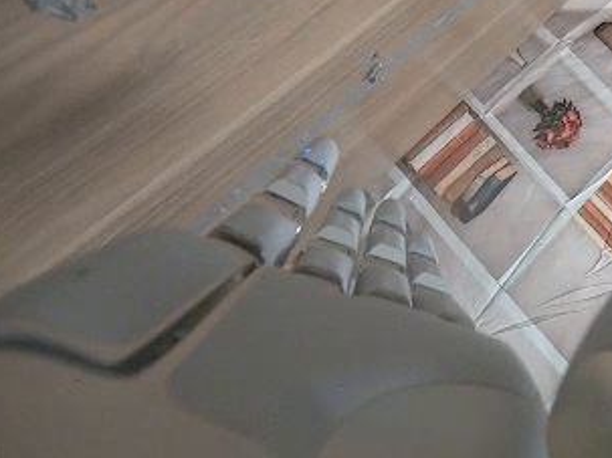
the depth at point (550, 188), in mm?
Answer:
617 mm.
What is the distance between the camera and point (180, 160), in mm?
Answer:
302 mm.
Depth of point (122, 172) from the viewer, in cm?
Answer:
27.8 cm.
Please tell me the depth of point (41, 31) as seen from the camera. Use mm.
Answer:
189 mm.
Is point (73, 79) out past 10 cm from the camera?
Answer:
Yep.
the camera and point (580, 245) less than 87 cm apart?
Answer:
Yep.
